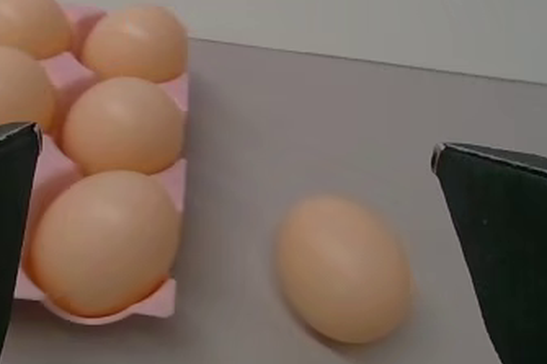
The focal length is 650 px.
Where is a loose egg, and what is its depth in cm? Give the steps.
Pixel: (340, 266)
Edge pixels: (292, 207), (392, 332)
Size in the image = √((392 - 292)² + (332 - 207)²) = 160 px
Actual size ≈ 4.8 cm
Depth = focal length × actual size / size in the image = 650 × 4.8 / 160 = 19.5 cm
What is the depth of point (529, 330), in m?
0.077
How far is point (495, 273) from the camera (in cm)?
8.4
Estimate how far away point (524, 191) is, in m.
0.077
